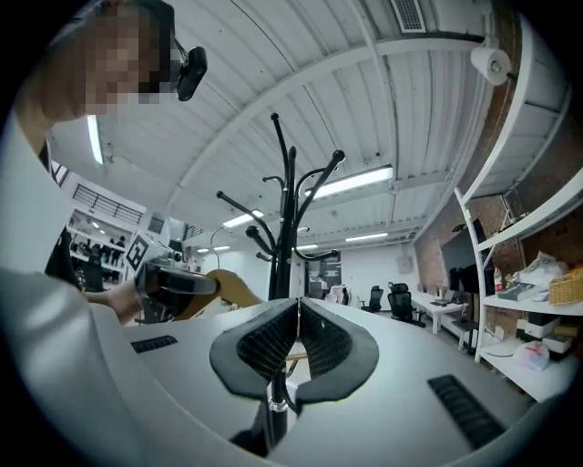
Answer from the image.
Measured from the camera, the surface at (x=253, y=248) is 4.93 m away.
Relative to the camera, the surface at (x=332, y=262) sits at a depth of 5.14 m.
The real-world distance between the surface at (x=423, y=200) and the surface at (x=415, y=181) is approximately 1.05 m.
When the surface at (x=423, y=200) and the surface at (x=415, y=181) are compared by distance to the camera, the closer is the surface at (x=415, y=181).
